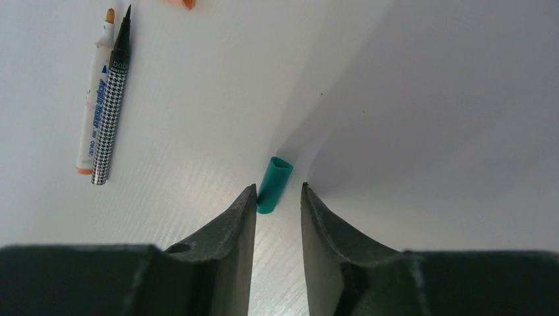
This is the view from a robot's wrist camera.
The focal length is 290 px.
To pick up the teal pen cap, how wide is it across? 1.2 centimeters
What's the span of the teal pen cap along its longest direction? 3.3 centimeters
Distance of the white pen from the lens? 16.6 centimeters
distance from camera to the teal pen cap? 14.7 centimeters
